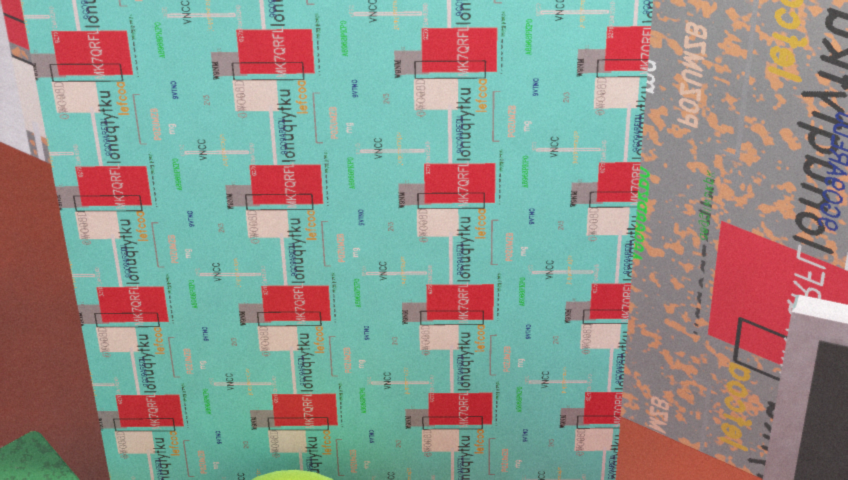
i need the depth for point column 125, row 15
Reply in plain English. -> It's about 0.633m away.
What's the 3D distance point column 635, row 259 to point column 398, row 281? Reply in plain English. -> Somewhere around 0.318m.
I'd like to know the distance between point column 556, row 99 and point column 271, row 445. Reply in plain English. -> Around 0.191m, point to point.
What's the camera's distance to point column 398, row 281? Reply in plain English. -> Approximately 0.712m.
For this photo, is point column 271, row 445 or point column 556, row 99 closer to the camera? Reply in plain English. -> Point column 556, row 99 is nearer the lens.
